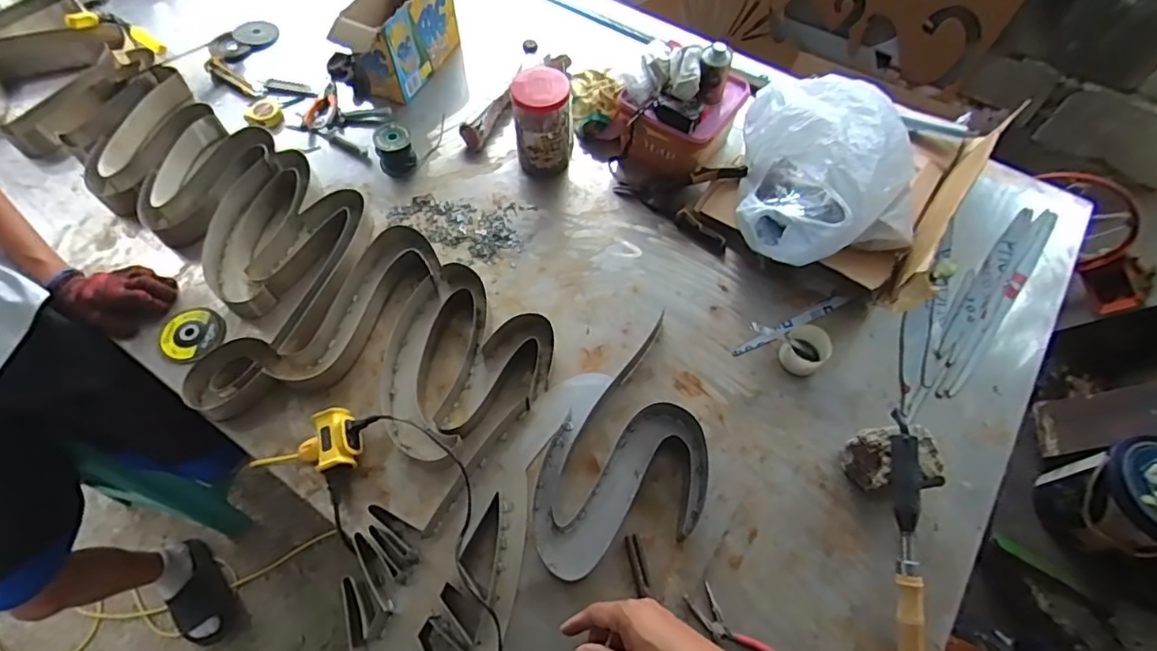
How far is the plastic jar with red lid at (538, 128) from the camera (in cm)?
106.6
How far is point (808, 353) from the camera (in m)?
0.89
